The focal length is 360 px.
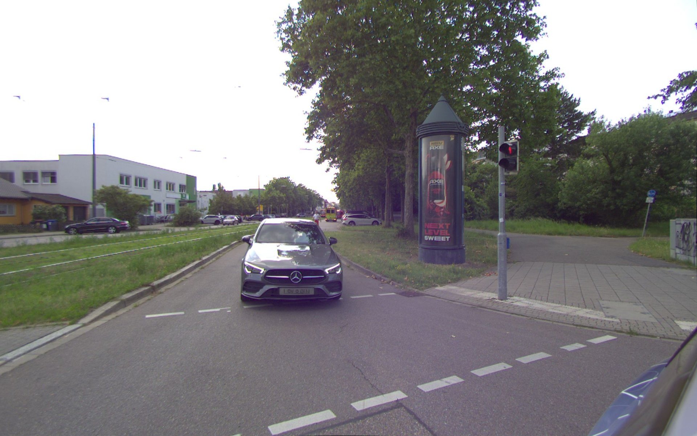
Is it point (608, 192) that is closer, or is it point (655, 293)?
point (655, 293)

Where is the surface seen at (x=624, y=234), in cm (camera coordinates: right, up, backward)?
(1825, -128, -2345)

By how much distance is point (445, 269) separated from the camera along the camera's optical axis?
386 inches

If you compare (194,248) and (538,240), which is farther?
(538,240)

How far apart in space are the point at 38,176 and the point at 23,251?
148 feet

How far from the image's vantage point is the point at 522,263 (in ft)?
39.3

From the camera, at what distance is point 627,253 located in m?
14.0

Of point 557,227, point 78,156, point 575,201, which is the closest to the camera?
point 557,227

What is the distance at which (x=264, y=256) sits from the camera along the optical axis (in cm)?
609

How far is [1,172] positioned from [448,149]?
61923mm

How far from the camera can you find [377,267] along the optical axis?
9732mm

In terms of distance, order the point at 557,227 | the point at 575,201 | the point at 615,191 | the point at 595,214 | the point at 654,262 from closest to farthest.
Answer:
the point at 654,262
the point at 557,227
the point at 615,191
the point at 575,201
the point at 595,214

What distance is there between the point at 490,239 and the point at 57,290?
1873 centimetres

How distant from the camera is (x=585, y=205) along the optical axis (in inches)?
1134

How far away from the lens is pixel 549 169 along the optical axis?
139 ft

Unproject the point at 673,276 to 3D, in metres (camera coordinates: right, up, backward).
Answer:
(8.29, -1.52, -9.07)

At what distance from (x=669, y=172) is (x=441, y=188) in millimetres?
27405

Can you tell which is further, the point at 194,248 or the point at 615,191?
the point at 615,191

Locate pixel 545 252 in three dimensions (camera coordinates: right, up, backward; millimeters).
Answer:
(8347, -1533, -14945)

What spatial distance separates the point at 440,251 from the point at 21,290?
10212mm

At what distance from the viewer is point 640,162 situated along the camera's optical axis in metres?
27.8

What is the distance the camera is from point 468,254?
13644 millimetres

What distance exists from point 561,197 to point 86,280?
3339cm
